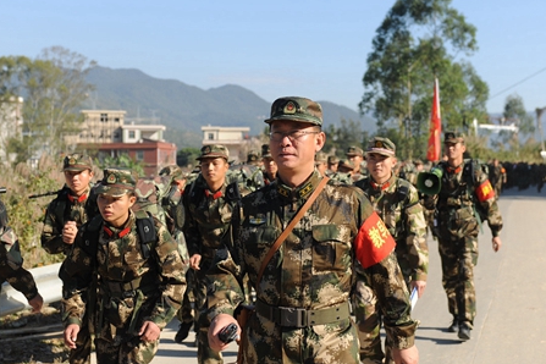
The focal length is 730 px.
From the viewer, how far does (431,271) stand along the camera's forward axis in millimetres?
12165

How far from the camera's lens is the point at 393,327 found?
11.1ft

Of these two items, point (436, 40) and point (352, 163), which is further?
point (436, 40)

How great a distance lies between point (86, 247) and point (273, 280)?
1856mm

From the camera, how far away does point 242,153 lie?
31.2 meters

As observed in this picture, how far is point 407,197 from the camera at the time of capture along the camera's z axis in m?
6.48

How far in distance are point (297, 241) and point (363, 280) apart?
2.28 meters

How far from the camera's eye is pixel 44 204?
11.4m

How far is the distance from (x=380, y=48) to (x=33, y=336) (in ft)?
119

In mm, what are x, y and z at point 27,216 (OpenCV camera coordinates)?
(-3483, 489, 10387)

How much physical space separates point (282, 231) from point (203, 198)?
137 inches

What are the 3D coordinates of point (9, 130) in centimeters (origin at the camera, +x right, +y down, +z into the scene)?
(-1705, -337, 4704)

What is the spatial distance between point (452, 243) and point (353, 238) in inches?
182

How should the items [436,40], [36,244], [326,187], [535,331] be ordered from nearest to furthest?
[326,187], [535,331], [36,244], [436,40]

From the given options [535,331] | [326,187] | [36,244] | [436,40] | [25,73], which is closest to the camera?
[326,187]

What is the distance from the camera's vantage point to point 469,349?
7.13 metres

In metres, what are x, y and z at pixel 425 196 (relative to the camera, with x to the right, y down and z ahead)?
(1.69, 0.15, 8.01)

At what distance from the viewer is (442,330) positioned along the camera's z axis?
7.96m

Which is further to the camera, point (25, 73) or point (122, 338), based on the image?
point (25, 73)

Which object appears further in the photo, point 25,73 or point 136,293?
point 25,73

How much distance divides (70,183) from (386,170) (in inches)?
112

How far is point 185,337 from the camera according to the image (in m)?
8.04

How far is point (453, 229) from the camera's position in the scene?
7711mm
